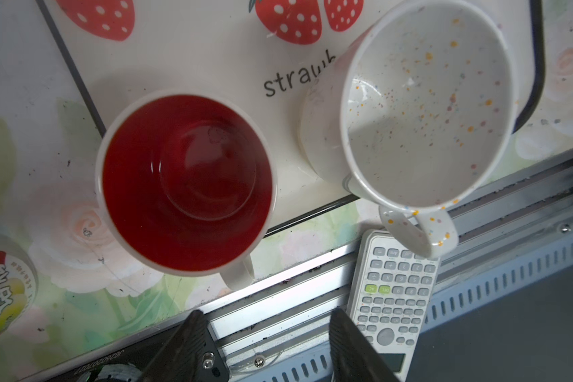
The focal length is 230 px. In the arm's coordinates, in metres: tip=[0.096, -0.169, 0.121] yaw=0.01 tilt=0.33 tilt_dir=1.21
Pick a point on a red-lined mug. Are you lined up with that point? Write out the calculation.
Red-lined mug: pixel (186, 182)
Spot straight below the gripper: (251, 233)
Offset right in the picture ≈ -0.052 m
Offset up in the picture ≈ 0.046 m
Picture right, in the arm's axes = (cos(yaw), sin(yaw)) = (cos(0.01), sin(0.01)) = (1.000, 0.010)
Picture up, in the arm's axes = (-sin(yaw), cos(yaw)) = (-0.010, 1.000)
Move = offset right · picture right + offset up · picture up = -0.052 · (1.000, 0.010) + 0.046 · (-0.010, 1.000) = (-0.052, 0.045) m
New position = tip + move = (0.096, -0.169) + (-0.052, 0.045) = (0.044, -0.124) m
Distance to move = √((-0.052)² + 0.045²) = 0.069 m
Lined up (within 0.02 m)? 0.069 ≥ 0.02, so no
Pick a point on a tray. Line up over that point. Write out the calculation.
Tray: pixel (198, 59)
Spot straight below the gripper: (251, 233)
Offset right in the picture ≈ -0.038 m
Offset up in the picture ≈ 0.132 m
Picture right, in the arm's axes = (cos(yaw), sin(yaw)) = (cos(0.01), sin(0.01)) = (1.000, 0.010)
Picture up, in the arm's axes = (-sin(yaw), cos(yaw)) = (-0.010, 1.000)
Move = offset right · picture right + offset up · picture up = -0.038 · (1.000, 0.010) + 0.132 · (-0.010, 1.000) = (-0.039, 0.132) m
New position = tip + move = (0.096, -0.169) + (-0.039, 0.132) = (0.057, -0.037) m
Distance to move = √((-0.039)² + 0.132²) = 0.138 m
Already lined up (within 0.02 m)? 0.138 ≥ 0.02, so no
